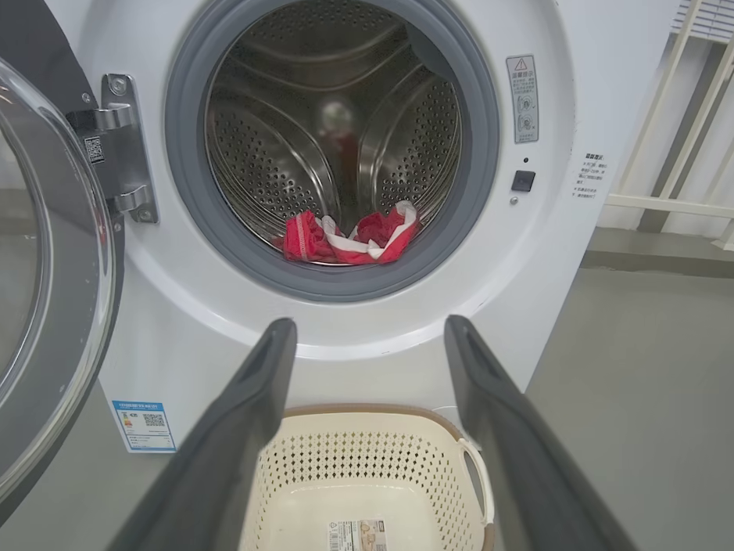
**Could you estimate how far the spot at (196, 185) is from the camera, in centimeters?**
39.8 centimeters

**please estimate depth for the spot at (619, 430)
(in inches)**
28.5 inches

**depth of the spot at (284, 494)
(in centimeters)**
54.8 centimeters

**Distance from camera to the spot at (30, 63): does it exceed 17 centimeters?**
Yes

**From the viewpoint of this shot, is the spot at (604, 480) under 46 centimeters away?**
No

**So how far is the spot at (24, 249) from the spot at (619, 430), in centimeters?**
93.9 centimeters

